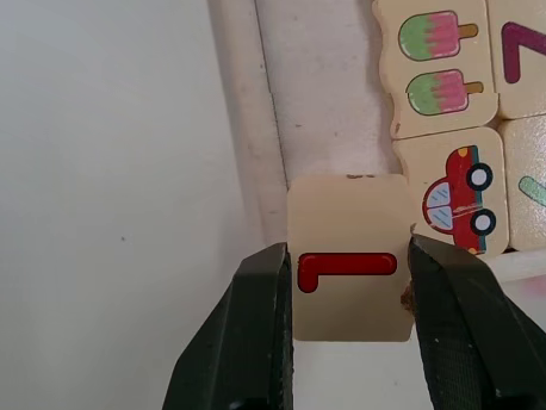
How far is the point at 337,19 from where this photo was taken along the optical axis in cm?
11.3

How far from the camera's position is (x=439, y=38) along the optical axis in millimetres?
112

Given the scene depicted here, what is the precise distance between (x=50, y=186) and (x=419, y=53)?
97mm

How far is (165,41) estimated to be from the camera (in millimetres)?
115

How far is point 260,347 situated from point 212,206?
0.203ft

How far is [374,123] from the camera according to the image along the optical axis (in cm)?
11.6

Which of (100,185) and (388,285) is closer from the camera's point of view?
(388,285)

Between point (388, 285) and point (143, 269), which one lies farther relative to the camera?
point (143, 269)

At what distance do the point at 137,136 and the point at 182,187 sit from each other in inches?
0.66

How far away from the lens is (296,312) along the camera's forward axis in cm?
9.6

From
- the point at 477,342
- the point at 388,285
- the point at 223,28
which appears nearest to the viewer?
the point at 477,342

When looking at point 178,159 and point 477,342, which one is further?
point 178,159

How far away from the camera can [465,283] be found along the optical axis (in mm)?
74

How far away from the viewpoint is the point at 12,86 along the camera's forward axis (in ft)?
0.381

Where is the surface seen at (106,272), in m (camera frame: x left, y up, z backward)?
(0.043, -0.018, -0.125)

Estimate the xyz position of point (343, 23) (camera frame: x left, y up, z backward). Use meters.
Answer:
(-0.017, 0.044, -0.113)

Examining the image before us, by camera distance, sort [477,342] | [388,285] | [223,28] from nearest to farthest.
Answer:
[477,342], [388,285], [223,28]

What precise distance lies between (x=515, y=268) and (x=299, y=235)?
6.8 cm

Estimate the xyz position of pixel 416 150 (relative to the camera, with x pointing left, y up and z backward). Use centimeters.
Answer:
(-3.6, 1.4, -11.7)

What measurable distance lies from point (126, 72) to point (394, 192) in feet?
0.231

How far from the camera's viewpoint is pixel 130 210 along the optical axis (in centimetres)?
12.2

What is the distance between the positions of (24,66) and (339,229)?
0.085 m

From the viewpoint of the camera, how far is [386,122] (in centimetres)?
11.6
